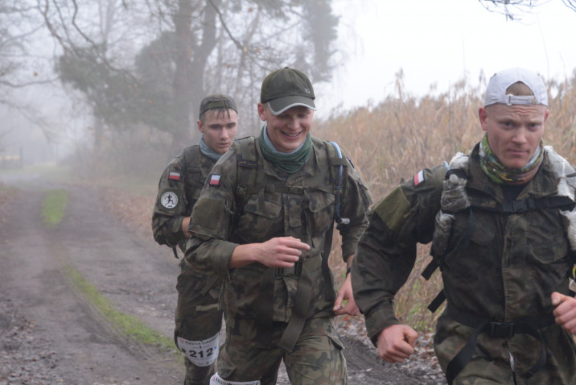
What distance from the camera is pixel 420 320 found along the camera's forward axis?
8129 millimetres

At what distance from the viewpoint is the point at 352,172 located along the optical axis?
3.92m

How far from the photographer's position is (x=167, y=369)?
292 inches

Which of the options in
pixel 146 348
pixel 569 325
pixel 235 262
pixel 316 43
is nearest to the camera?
pixel 569 325

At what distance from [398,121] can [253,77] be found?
8.25 metres

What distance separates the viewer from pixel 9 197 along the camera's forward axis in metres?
28.9

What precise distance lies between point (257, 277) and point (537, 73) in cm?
171

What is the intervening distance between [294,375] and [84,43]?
1817 inches

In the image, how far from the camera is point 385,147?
1118 cm

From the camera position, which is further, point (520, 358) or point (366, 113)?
point (366, 113)

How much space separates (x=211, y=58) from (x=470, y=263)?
29683 mm

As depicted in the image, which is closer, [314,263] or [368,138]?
[314,263]

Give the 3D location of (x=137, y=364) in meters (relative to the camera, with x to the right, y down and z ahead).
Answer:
(-1.66, 1.90, 7.59)

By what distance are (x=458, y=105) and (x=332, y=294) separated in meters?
7.73

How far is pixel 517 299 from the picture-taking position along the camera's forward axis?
2.74m

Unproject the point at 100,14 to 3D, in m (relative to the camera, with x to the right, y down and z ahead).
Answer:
(-12.60, -11.95, 47.17)

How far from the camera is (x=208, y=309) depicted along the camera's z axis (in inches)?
196

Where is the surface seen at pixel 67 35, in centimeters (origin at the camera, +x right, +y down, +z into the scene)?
(-601, -427, 1913)

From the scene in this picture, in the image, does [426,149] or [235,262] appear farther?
[426,149]

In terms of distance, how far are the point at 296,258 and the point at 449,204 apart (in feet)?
2.49

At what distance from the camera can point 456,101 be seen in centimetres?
1093

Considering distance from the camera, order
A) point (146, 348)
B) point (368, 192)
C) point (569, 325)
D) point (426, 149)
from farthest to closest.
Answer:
point (426, 149) → point (146, 348) → point (368, 192) → point (569, 325)

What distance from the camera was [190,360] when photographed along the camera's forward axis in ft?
16.4
